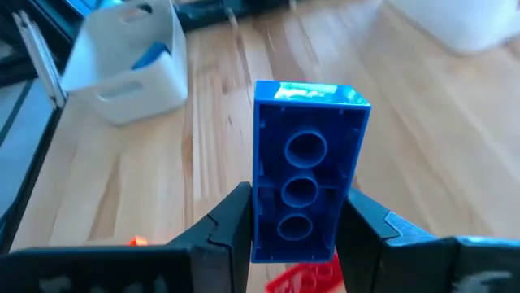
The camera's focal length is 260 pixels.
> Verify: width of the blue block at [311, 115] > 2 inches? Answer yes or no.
No.
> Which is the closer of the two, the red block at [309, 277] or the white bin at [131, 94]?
red block
